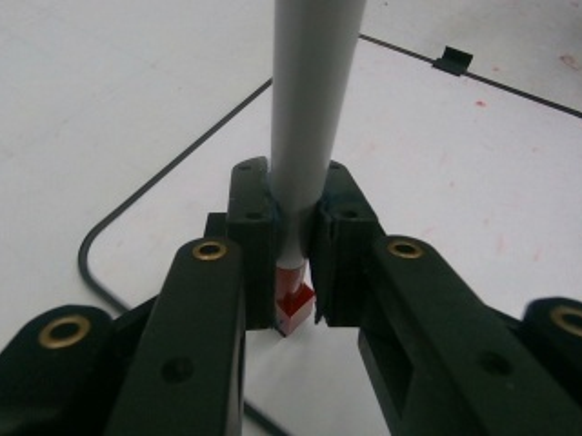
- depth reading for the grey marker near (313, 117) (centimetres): 7
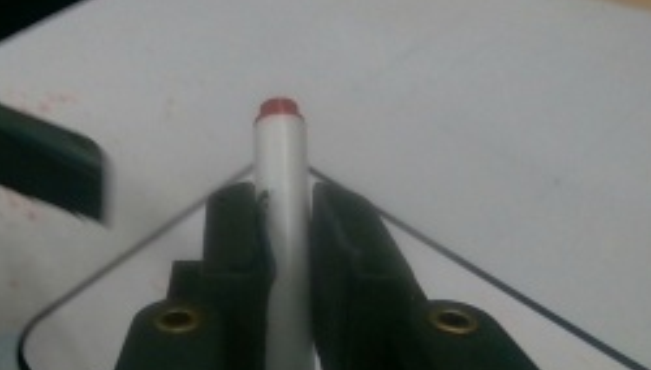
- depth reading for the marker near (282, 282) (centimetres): 9
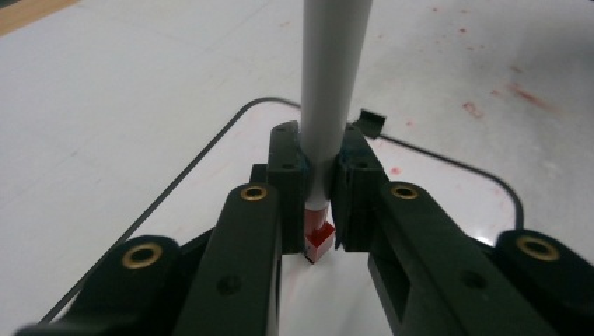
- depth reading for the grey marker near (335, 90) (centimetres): 7
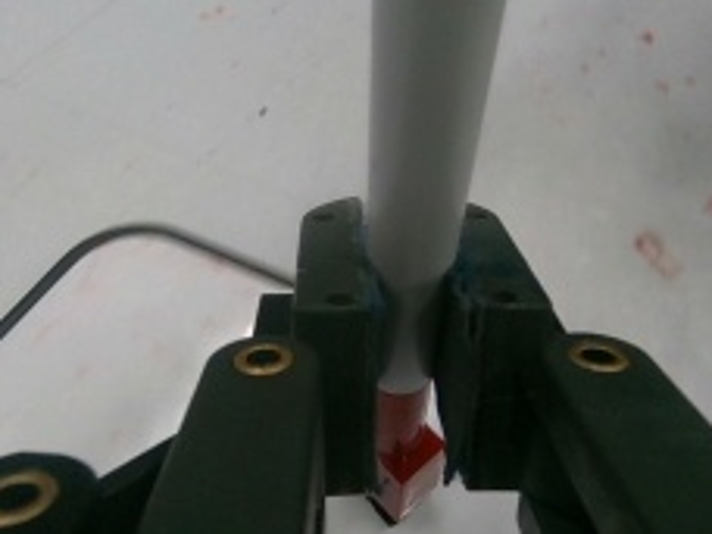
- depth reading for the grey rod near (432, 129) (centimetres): 7
